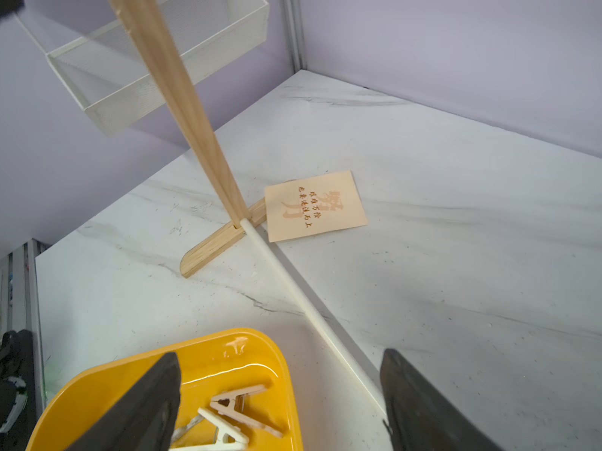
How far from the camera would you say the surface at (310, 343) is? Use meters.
0.29
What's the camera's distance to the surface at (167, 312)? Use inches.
13
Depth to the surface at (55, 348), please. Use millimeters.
328
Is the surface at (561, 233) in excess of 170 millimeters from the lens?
yes
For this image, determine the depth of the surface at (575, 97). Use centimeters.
37
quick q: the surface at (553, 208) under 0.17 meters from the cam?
no
